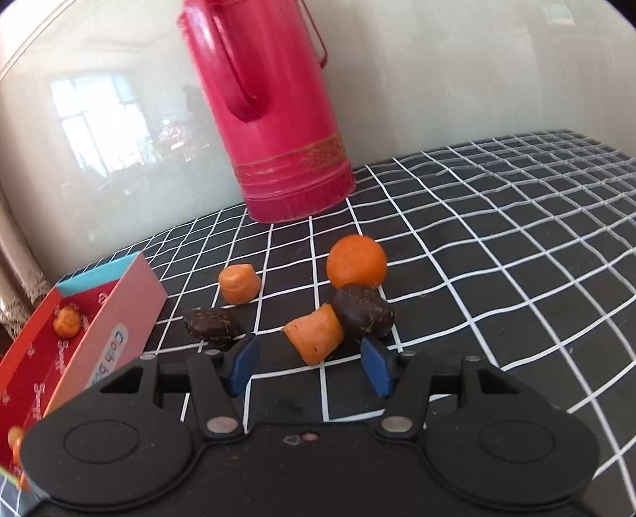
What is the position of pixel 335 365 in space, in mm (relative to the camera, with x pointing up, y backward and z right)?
(-55, -162, 15)

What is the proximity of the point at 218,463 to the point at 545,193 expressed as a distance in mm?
347

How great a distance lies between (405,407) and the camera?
6.2 cm

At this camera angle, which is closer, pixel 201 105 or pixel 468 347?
pixel 468 347

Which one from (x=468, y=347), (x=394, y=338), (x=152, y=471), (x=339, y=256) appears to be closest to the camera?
(x=152, y=471)

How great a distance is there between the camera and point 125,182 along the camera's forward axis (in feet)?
1.43

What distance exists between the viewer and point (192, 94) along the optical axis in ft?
1.22

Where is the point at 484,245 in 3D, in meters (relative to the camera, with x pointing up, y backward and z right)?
(0.018, -0.204, 0.137)

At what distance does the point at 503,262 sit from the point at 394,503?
0.20 m

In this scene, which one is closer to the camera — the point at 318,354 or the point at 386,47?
the point at 318,354

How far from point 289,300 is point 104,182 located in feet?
1.50

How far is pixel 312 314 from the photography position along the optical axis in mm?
163

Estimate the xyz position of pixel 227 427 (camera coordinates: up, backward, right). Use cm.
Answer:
(-3.4, -5.5, -1.8)

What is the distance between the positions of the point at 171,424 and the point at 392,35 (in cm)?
50.2

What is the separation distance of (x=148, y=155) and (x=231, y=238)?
0.805 feet

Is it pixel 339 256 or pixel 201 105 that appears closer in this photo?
pixel 339 256

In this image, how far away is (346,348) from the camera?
17.0 cm

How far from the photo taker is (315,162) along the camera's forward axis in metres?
0.31

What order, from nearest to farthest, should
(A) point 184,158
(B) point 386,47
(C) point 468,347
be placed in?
(C) point 468,347, (B) point 386,47, (A) point 184,158

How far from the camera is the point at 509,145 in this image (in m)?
0.36

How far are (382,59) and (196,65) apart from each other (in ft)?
0.89

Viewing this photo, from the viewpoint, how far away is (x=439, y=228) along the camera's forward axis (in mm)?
240

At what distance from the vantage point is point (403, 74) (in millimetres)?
366
